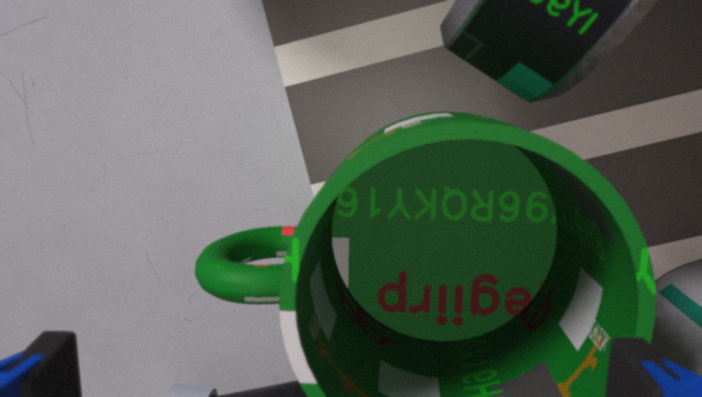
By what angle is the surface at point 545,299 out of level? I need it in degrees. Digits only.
88
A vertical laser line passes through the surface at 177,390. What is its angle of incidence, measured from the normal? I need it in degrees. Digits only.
84
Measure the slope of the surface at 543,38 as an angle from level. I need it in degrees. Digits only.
45
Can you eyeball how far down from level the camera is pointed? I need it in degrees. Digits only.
79
